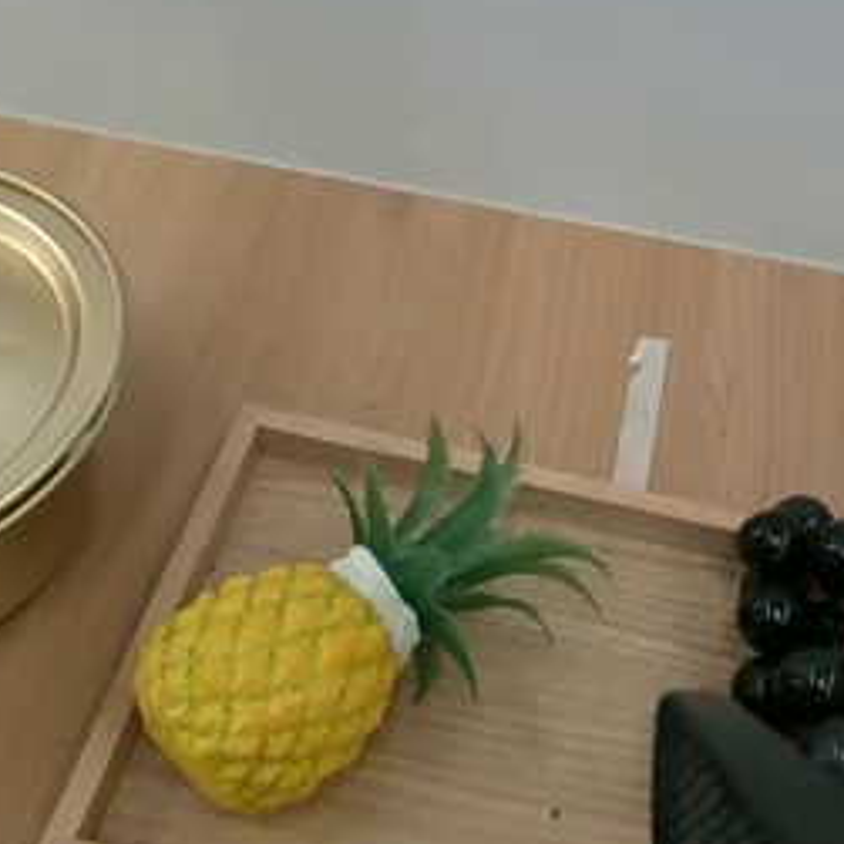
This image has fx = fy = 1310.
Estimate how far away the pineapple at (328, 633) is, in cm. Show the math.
Real span: about 10.4 cm
Edge pixels: (159, 744), (492, 527)
Span in the image = sqrt((492 - 159)^2 + (744 - 527)^2) = 397 px
Depth = focal length * real span / span in the image = 1310 * 10.4 / 397 = 34.3 cm
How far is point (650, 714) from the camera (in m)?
0.379
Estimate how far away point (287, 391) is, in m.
0.468
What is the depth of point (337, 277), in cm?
50.7
